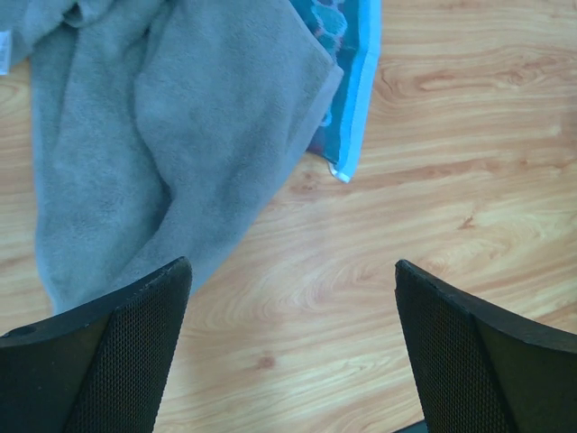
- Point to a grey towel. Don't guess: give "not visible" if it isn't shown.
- (180, 135)
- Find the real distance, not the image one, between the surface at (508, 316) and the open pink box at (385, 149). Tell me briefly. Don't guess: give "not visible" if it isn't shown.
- not visible
